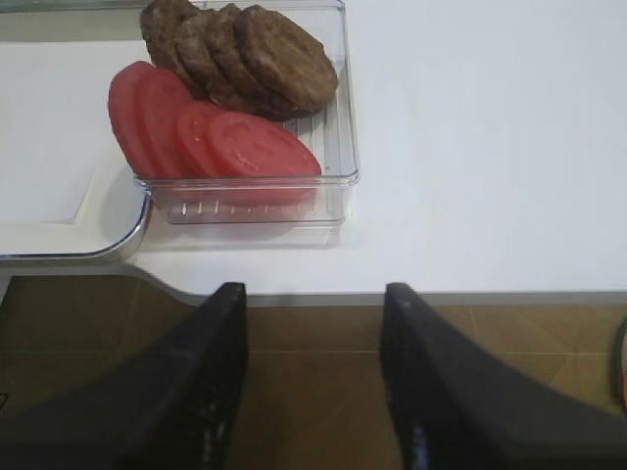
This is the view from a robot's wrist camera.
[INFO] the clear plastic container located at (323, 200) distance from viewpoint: 30 cm
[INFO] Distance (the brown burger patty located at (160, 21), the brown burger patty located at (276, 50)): 8 cm
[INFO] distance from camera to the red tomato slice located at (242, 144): 31 cm
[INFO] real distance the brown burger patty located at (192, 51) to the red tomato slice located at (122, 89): 7 cm
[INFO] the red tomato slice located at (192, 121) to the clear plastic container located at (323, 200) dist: 10 cm
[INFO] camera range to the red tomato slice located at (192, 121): 31 cm
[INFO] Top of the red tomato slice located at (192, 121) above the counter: 5 cm
